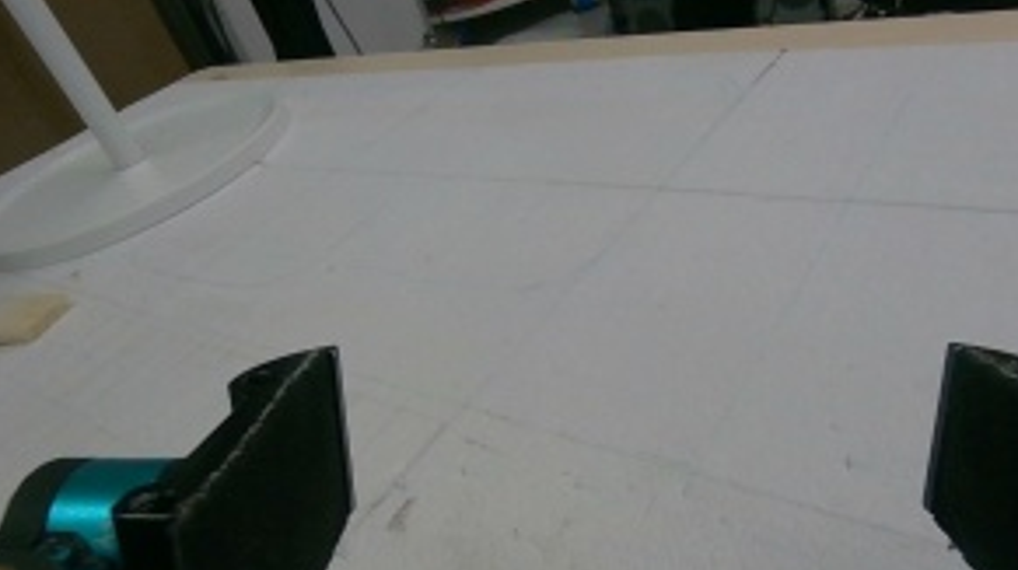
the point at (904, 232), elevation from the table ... 0.0 centimeters
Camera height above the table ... 14.1 centimeters
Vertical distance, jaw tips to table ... 6.5 centimeters
